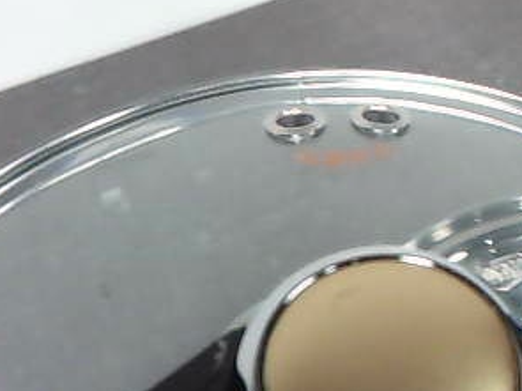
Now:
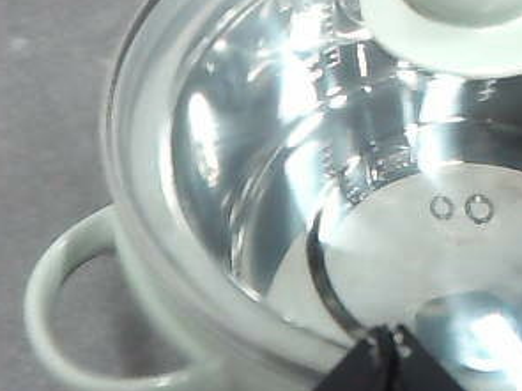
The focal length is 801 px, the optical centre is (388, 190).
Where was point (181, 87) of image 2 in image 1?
hidden
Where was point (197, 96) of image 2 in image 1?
hidden
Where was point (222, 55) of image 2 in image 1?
hidden
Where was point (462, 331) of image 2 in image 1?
out of view
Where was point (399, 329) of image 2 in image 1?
on the gripper
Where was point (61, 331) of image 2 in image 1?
out of view
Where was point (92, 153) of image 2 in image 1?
hidden
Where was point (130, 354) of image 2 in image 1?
out of view
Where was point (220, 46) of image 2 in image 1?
hidden
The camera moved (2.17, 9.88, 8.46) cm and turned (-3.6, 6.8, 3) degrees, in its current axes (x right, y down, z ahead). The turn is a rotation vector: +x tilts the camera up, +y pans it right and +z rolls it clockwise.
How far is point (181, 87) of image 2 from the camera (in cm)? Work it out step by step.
In image 1: hidden, so can't triangulate
Estimated depth ≈ 28.9 cm
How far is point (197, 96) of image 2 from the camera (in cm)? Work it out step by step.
In image 1: hidden, so can't triangulate
Estimated depth ≈ 29.4 cm
